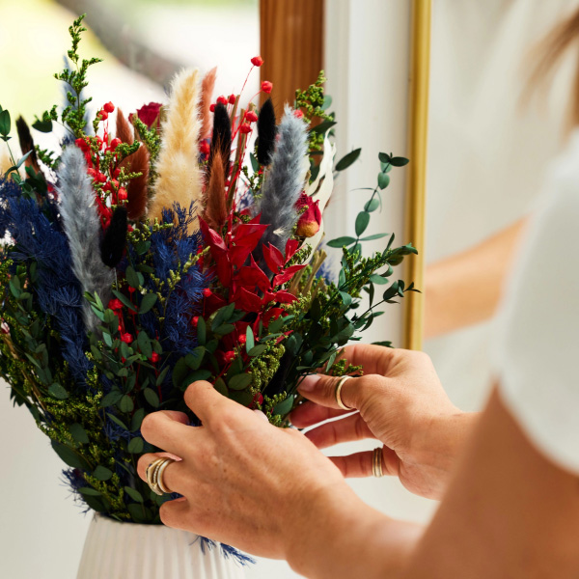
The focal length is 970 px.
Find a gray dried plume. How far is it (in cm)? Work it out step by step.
Location: (82, 231)
Endpoints: (68, 148), (96, 327)
Size in pixels = √((96 − 68)² + (327 − 148)²) = 181 px
Actual size ≈ 12.3 cm
Distance from the camera = focal length × actual size ÷ size in pixels = 970 × 12.3 ÷ 181 = 65.9 cm
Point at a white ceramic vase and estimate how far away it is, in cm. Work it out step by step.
Location: (150, 554)
Endpoints: (84, 546), (242, 567)
Size in pixels = √((242 − 84)² + (567 − 546)²) = 159 px
Actual size ≈ 11.7 cm
Distance from the camera = focal length × actual size ÷ size in pixels = 970 × 11.7 ÷ 159 = 71.4 cm
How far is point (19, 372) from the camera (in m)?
0.72
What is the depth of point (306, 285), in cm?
75.6
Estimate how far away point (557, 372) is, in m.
0.47
